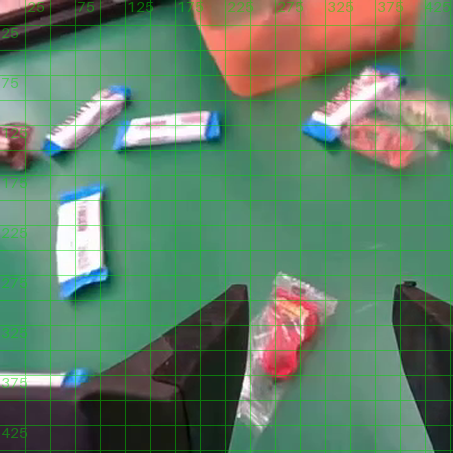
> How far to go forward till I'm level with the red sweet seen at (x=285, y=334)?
Moving straight along its axis, the tool tip reaches the level of the red sweet seen at (x=285, y=334) after 89 mm.
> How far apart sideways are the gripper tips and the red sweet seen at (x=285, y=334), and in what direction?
The left/right gap between the gripper fingers and the red sweet seen at (x=285, y=334) measures 11 mm to the left.
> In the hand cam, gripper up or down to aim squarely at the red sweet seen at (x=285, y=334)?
As shown by the wrist cam, the gripper reaches the red sweet seen at (x=285, y=334) in aim by moving down.
